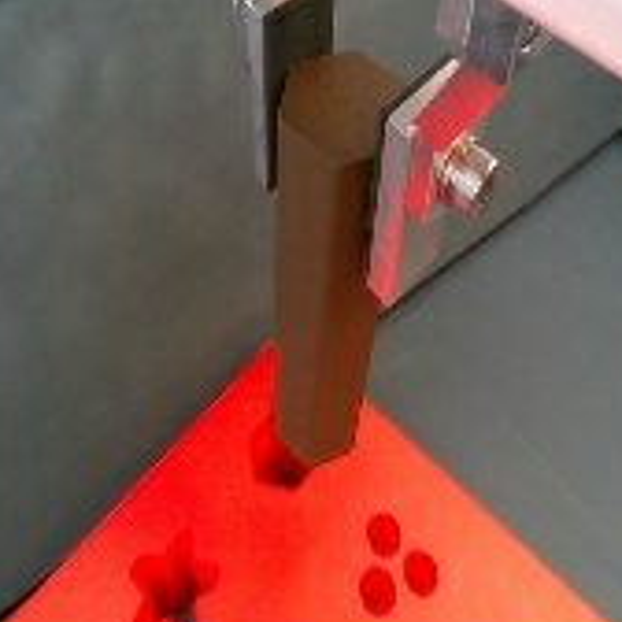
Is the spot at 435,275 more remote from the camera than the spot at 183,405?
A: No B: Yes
B
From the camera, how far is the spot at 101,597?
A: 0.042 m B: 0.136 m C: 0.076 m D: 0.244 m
D
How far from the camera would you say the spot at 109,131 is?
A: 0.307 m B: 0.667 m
A
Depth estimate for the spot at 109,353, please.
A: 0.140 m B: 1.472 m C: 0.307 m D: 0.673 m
C
